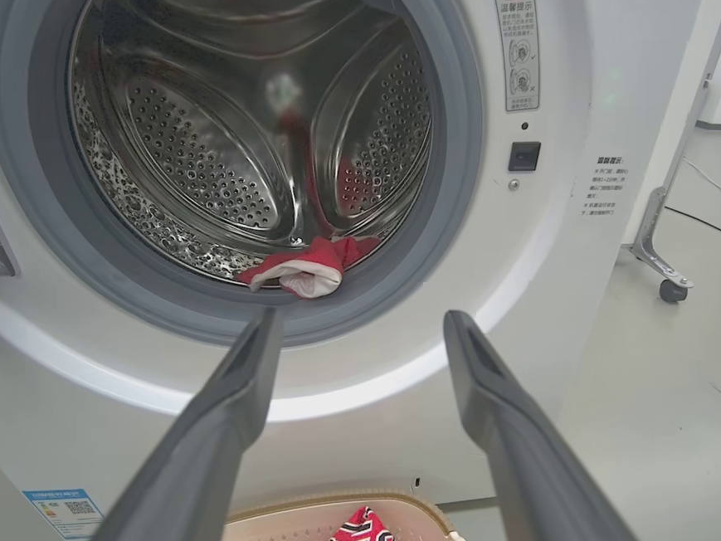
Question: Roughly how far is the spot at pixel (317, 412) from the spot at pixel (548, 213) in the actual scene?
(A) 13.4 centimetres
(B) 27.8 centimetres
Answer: (B)

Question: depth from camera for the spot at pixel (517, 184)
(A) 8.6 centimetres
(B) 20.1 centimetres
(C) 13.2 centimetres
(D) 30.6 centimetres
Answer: (D)

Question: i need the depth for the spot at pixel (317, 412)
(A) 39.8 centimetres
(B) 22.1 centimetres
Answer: (A)

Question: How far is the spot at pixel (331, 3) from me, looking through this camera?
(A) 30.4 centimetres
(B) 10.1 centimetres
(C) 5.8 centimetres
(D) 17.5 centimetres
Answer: (A)

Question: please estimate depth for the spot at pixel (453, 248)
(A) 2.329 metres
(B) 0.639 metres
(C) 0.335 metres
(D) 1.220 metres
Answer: (C)

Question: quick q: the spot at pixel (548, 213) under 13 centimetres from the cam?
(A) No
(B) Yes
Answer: (A)

